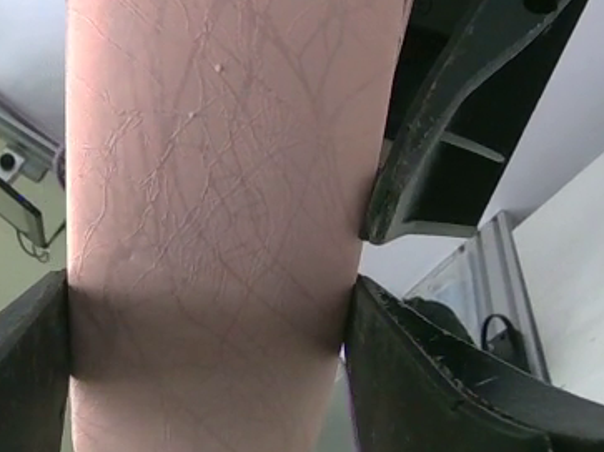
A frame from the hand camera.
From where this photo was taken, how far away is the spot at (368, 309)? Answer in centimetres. Its depth is about 13.1cm.
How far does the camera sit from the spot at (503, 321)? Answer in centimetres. Estimated at 71.5cm.
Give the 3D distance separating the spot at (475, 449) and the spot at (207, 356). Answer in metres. 0.064m or so.
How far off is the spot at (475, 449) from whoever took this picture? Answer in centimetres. About 8.0cm from the camera.
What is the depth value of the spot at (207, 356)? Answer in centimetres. About 13.0cm from the camera.
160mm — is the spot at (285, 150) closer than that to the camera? yes
